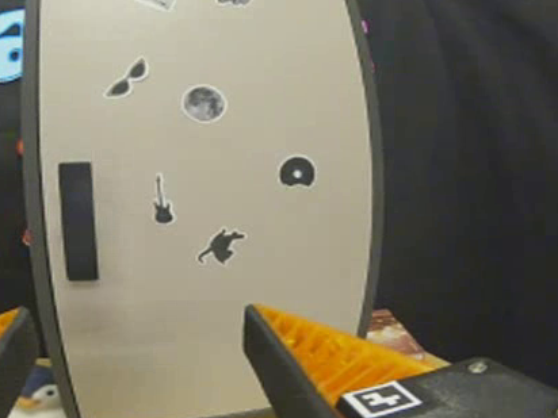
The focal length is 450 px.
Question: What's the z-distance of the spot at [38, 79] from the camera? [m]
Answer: The camera is 0.341 m from the spot at [38, 79].

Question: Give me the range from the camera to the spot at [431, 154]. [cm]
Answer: Maybe 121.6 cm.

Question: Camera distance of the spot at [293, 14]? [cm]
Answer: 44.3 cm, roughly.

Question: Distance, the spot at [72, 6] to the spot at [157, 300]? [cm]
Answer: I get 35.7 cm.

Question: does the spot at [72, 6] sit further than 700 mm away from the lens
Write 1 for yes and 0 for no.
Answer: 0

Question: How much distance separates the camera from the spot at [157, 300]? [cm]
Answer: The camera is 41.6 cm from the spot at [157, 300].

